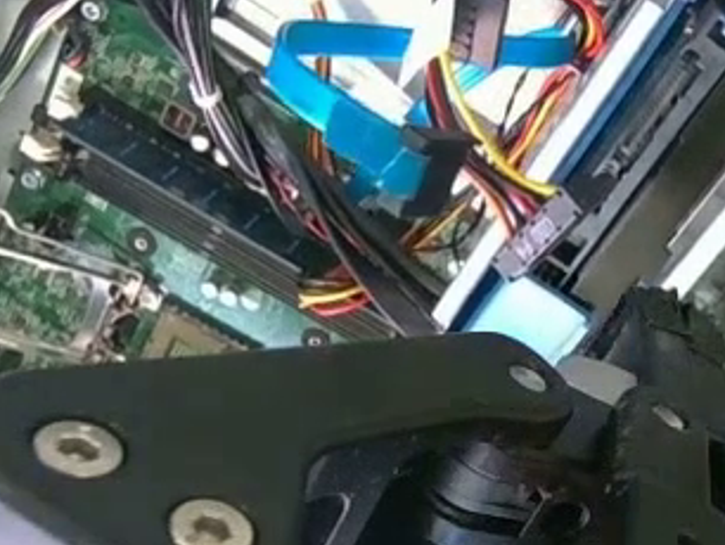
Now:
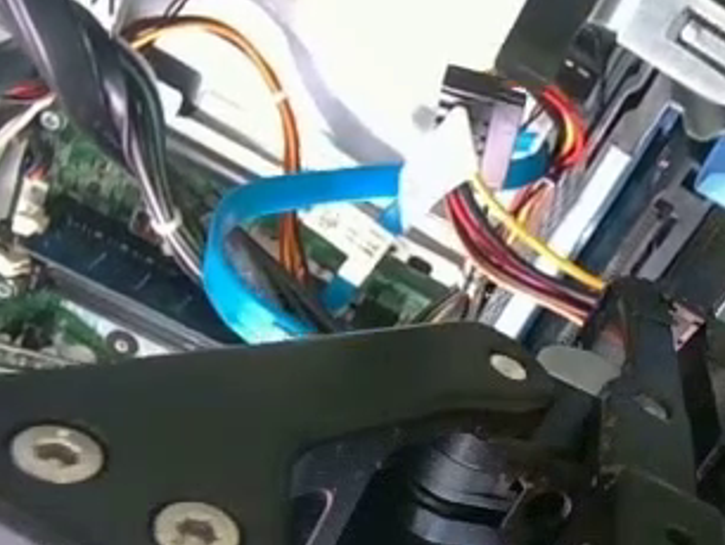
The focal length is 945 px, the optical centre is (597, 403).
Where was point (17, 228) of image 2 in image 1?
[53, 112]
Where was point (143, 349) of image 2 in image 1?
[161, 248]
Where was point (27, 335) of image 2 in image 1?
[50, 224]
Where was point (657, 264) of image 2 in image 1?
[680, 114]
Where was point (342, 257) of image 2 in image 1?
hidden
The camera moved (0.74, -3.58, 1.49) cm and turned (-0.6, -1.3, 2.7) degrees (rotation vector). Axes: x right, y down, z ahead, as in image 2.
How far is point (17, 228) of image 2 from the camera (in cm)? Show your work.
In image 1: (53, 112)
Lens distortion: too large to triangulate
Depth ≈ 30.2 cm
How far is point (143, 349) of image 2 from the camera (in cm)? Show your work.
In image 1: (161, 248)
Lens distortion: small
With the camera's turn undone = (161, 248) rotated by (0.6, 1.3, -2.7) degrees = (179, 260)
Parallax in y = 260 - 349 = -89 px
Pixels from centre = 260 - 403 = -143 px
Depth = (focal length · move down - pixels from centre · move ahead) / parallax = (945 · (-3.58) - (-143) · 1.49) / (-89) = (-3383.1 - (-213.07)) / (-89) = -3170.03 / (-89) = 35.6 cm
